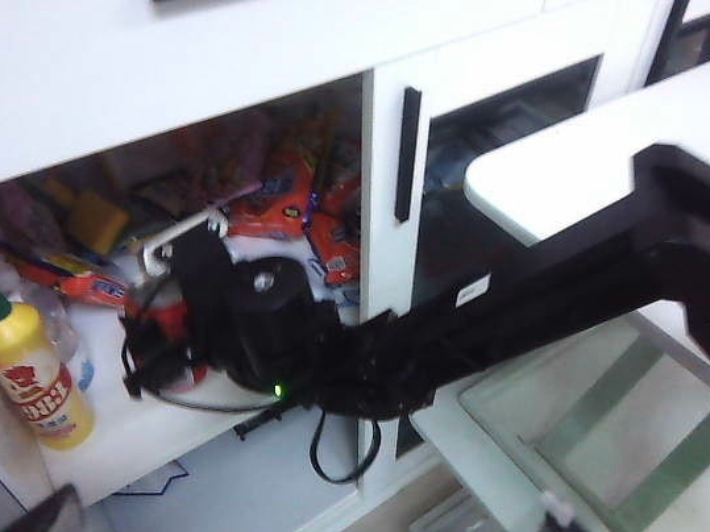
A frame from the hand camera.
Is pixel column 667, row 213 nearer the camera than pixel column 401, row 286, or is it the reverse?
Closer: pixel column 667, row 213
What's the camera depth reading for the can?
Roughly 496 mm.
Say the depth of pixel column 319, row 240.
872 mm or so.
